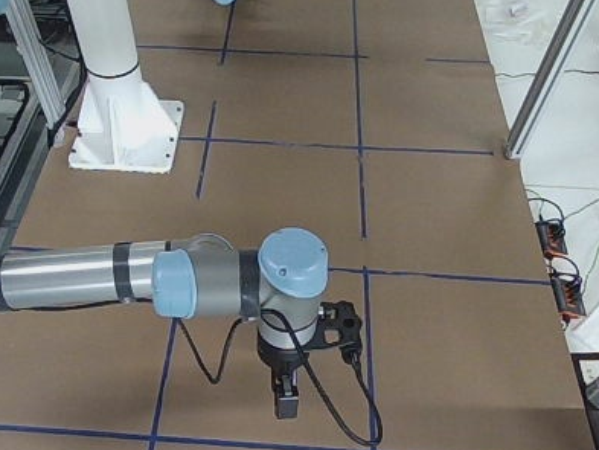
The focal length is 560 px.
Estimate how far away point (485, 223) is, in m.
1.32
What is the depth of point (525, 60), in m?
1.87
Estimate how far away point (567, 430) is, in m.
1.03
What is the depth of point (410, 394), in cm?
107.2
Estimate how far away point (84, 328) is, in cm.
115.4
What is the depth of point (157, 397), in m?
1.07
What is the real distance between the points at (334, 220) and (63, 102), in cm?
74.1
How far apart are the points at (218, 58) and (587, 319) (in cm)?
122.5
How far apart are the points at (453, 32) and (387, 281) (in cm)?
101.9
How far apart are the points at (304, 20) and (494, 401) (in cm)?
133.2
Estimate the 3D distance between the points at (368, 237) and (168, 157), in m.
0.54
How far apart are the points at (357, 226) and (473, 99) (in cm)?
59.3
